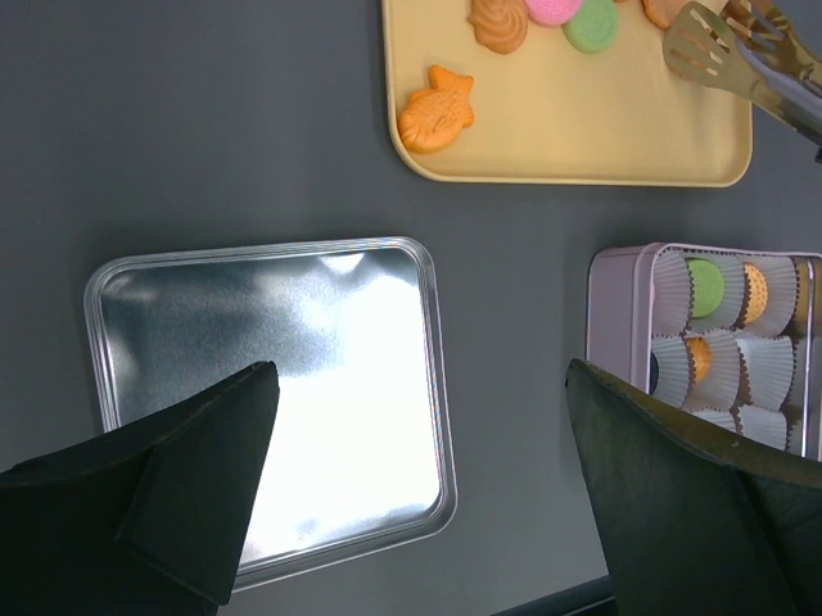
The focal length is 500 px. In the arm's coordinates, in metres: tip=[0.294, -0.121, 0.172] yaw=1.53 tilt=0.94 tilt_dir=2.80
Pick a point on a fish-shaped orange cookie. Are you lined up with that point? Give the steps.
Fish-shaped orange cookie: at (438, 112)
Where the gripper would land, going straight down: (323, 345)
Gap right in the image ≈ 0.062 m
Gap up in the image ≈ 0.137 m
Image right, in the arm's axes = (cos(yaw), sin(yaw)) = (cos(1.53), sin(1.53)) = (0.041, 0.999)
Image up, in the arm's axes = (-sin(yaw), cos(yaw)) = (-0.999, 0.041)
Move = gap right · image right + gap up · image up = 0.062 · (0.041, 0.999) + 0.137 · (-0.999, 0.041) = (-0.134, 0.068) m
Target = tip + move = (0.294, -0.121) + (-0.134, 0.068) = (0.160, -0.053) m
Distance to move = √((-0.134)² + 0.068²) = 0.150 m
Lined up (within 0.02 m)? 0.150 ≥ 0.02, so no
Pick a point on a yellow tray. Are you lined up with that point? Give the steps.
Yellow tray: at (567, 116)
Where the gripper would land, going straight down: (323, 345)
Gap right in the image ≈ 0.167 m
Gap up in the image ≈ 0.156 m
Image right, in the arm's axes = (cos(yaw), sin(yaw)) = (cos(1.53), sin(1.53)) = (0.041, 0.999)
Image up, in the arm's axes = (-sin(yaw), cos(yaw)) = (-0.999, 0.041)
Move = gap right · image right + gap up · image up = 0.167 · (0.041, 0.999) + 0.156 · (-0.999, 0.041) = (-0.149, 0.173) m
Target = tip + move = (0.294, -0.121) + (-0.149, 0.173) = (0.145, 0.052) m
Distance to move = √((-0.149)² + 0.173²) = 0.228 m
Lined up (within 0.02 m)? 0.228 ≥ 0.02, so no
